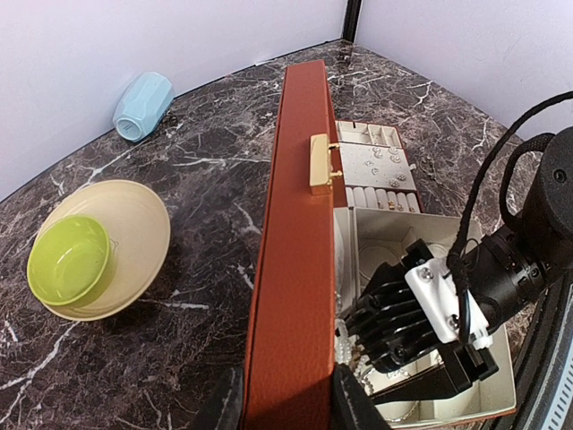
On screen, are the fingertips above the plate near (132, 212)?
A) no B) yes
A
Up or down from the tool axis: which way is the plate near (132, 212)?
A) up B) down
B
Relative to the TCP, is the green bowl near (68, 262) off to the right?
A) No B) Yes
A
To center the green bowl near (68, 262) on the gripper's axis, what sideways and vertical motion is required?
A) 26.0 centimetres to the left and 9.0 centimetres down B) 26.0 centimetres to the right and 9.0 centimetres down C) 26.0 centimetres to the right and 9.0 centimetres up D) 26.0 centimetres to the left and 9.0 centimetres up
A
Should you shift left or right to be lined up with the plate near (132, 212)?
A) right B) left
B
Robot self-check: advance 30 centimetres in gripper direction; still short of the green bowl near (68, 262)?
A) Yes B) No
B
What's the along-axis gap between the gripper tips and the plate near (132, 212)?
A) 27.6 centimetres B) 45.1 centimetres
A
